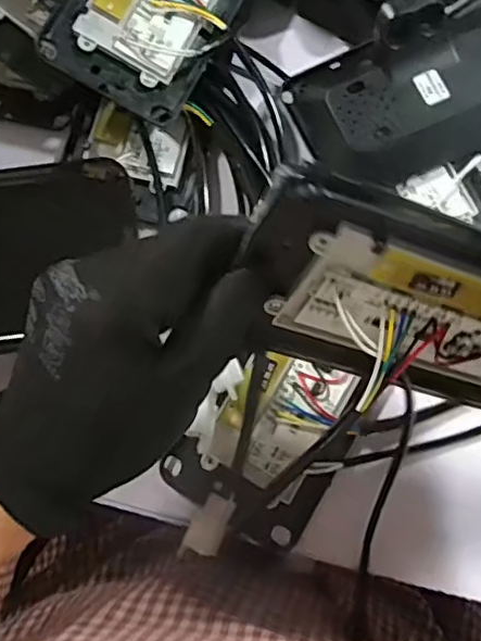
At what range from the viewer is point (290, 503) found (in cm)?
36.0

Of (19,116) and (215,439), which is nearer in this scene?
(215,439)

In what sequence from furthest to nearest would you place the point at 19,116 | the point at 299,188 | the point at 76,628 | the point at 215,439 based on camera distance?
the point at 19,116 > the point at 215,439 > the point at 76,628 > the point at 299,188

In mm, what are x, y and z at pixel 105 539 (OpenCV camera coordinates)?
(-101, 166, 511)

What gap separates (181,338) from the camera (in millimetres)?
230

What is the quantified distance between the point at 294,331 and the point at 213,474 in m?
0.142

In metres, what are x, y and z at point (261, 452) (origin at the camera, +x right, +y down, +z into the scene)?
(0.013, 0.074, 0.364)

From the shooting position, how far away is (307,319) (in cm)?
25.5

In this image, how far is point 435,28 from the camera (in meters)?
0.367

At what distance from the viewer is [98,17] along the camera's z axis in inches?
14.58

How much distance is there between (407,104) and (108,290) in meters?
0.241

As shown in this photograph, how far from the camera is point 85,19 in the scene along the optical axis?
1.206ft

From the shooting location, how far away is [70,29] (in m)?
0.367

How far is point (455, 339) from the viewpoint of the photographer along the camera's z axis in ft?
0.848

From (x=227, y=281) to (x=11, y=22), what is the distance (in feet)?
0.903

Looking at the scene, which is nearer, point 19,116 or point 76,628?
point 76,628

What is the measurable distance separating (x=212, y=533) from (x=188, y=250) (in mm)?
184

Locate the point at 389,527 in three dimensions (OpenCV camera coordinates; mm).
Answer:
(85, 116, 359)

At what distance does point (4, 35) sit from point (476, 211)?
311 millimetres

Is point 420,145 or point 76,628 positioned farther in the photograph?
point 420,145

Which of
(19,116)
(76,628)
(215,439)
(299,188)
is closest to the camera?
(299,188)

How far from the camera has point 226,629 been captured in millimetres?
319
